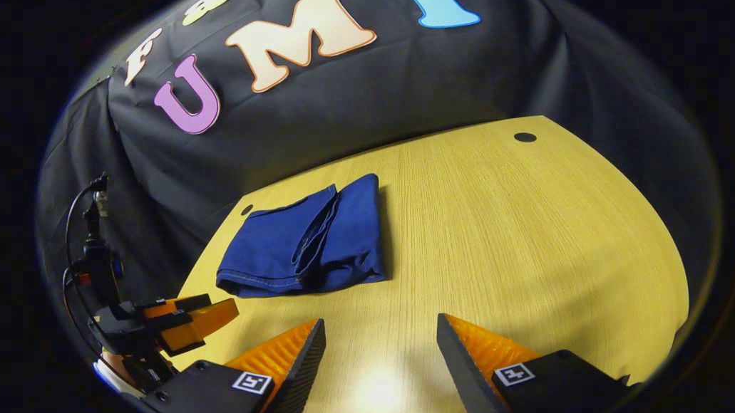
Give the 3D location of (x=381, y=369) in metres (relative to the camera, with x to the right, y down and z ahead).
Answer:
(0.013, 0.204, 0.191)

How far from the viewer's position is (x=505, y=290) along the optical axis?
207 mm

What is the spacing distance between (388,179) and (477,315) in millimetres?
370

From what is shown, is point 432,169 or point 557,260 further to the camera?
point 432,169

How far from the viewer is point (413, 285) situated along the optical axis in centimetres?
26.9

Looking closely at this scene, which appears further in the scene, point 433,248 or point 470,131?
point 470,131

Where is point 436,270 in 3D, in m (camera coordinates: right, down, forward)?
(0.089, 0.093, 0.272)

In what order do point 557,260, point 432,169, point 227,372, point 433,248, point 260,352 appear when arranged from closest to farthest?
point 227,372
point 260,352
point 557,260
point 433,248
point 432,169

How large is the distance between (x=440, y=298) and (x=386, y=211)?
216mm

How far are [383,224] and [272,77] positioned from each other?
0.54 meters

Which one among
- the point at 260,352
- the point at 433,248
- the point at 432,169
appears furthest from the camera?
the point at 432,169

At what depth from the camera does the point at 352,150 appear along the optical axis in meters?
0.68

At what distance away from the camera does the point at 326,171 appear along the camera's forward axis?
68.3cm

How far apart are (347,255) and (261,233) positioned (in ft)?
0.86

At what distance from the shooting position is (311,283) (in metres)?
0.32

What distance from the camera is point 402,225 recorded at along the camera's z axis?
368 millimetres

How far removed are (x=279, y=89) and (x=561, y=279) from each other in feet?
2.45

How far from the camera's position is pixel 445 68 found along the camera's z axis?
454 millimetres

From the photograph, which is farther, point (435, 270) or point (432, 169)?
point (432, 169)

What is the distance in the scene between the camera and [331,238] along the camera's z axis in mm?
343

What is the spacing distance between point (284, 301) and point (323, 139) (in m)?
0.52

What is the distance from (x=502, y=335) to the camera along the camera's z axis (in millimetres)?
167

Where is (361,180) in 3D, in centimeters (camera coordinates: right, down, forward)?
(-1.1, -5.8, 44.1)
